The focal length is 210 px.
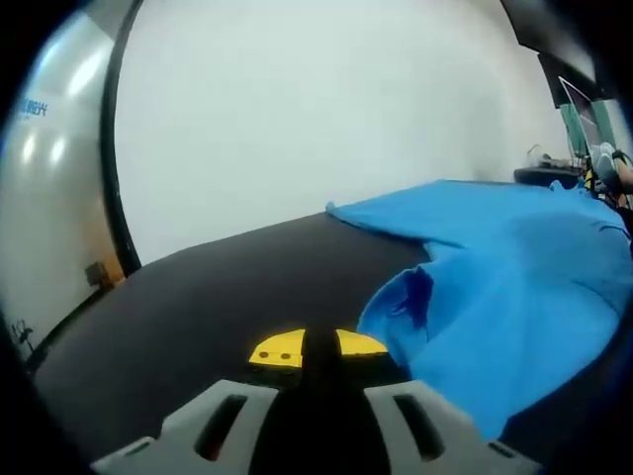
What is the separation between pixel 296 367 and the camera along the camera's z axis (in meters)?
0.075

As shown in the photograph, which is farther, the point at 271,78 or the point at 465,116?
the point at 465,116

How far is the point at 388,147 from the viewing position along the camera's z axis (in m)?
0.635

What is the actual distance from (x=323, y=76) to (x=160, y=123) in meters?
0.542

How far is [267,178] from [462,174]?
31.65 inches

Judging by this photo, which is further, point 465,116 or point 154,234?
point 465,116

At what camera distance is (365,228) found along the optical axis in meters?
0.341

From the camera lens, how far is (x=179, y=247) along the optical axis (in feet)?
1.792

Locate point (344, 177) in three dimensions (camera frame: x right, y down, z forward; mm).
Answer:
(72, -187, 627)

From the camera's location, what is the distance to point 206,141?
19.60 inches

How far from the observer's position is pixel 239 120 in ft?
1.670

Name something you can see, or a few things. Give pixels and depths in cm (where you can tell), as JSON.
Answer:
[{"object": "bright blue cloth", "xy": [494, 287]}, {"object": "black table", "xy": [198, 307]}, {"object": "pale wall", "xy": [316, 109], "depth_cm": 55.4}]

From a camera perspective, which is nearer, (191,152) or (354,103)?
(191,152)

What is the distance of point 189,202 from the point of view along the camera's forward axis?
526mm

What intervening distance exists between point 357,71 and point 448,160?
500 millimetres

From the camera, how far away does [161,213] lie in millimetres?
506

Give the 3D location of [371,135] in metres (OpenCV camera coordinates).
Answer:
(0.163, -0.336, 0.611)

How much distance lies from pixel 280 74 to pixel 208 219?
0.499 metres
